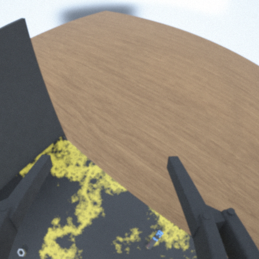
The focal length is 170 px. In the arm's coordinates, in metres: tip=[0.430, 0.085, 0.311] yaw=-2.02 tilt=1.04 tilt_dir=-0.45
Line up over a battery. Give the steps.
Battery: pixel (153, 239)
Spot straight below the gripper: (116, 217)
Error right in the image ≈ 0.085 m
Error up in the image ≈ -0.059 m
Image right, in the arm's axes = (cos(yaw), sin(yaw)) = (cos(-2.02), sin(-2.02)) = (-0.434, -0.901)
Image up, in the arm's axes = (-sin(yaw), cos(yaw)) = (0.901, -0.434)
Move = error right × image right + error up × image up = 0.085 × (-0.434, -0.901) + (-0.059) × (0.901, -0.434) = (-0.090, -0.051) m
New position = tip + move = (0.430, 0.085) + (-0.090, -0.051) = (0.340, 0.034) m
Distance to move = √((-0.090)² + (-0.051)²) = 0.103 m
Lined up to begin with (within 0.02 m)? 0.103 ≥ 0.02, so no
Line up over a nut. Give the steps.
Nut: pixel (19, 252)
Spot straight below the gripper: (116, 217)
Error right in the image ≈ -0.240 m
Error up in the image ≈ -0.124 m
Image right, in the arm's axes = (cos(yaw), sin(yaw)) = (cos(-2.02), sin(-2.02)) = (-0.434, -0.901)
Image up, in the arm's axes = (-sin(yaw), cos(yaw)) = (0.901, -0.434)
Move = error right × image right + error up × image up = -0.240 × (-0.434, -0.901) + (-0.124) × (0.901, -0.434) = (-0.008, 0.270) m
New position = tip + move = (0.430, 0.085) + (-0.008, 0.270) = (0.422, 0.355) m
Distance to move = √((-0.008)² + 0.270²) = 0.270 m
Lined up to begin with (within 0.02 m)? 0.270 ≥ 0.02, so no
